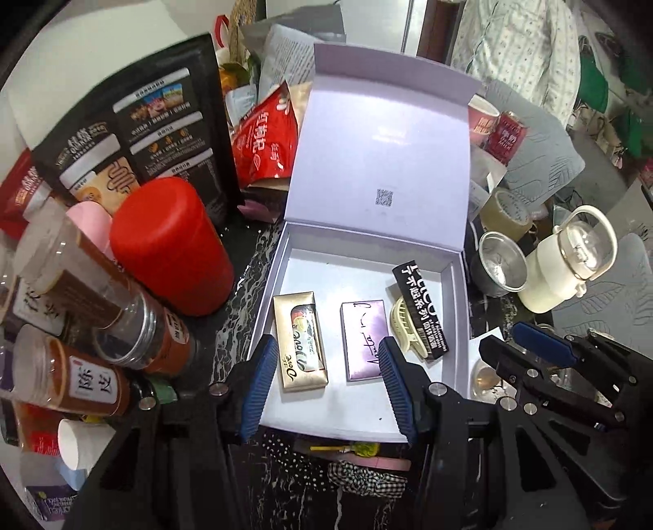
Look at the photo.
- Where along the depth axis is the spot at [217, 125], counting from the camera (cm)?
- roughly 22.2 centimetres
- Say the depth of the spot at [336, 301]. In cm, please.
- roughly 30.6 centimetres
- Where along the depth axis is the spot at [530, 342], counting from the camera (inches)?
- roughly 5.0 inches
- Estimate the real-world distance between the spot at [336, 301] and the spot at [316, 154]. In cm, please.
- roughly 18.1 centimetres
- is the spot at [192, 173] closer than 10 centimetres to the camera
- no
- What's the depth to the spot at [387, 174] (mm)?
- roughly 274 millimetres
